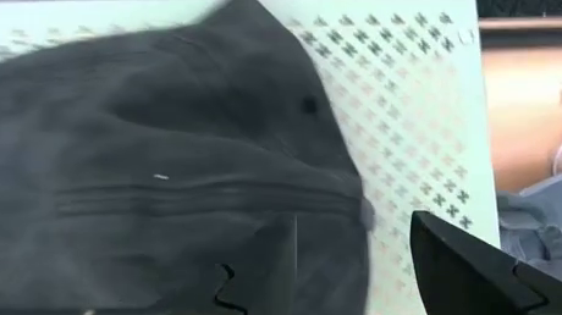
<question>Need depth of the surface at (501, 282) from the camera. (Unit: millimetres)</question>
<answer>Its depth is about 63 mm.</answer>
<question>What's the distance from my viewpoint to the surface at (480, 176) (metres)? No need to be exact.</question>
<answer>The surface at (480, 176) sits about 0.23 m away.</answer>
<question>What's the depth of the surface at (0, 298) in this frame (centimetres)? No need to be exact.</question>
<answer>19 cm, roughly.</answer>
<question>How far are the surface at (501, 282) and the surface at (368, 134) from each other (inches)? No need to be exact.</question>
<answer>About 7 in apart.</answer>
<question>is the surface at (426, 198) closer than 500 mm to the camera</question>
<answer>yes</answer>
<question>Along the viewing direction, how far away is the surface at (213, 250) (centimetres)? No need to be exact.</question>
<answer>I'd say 19 cm.</answer>
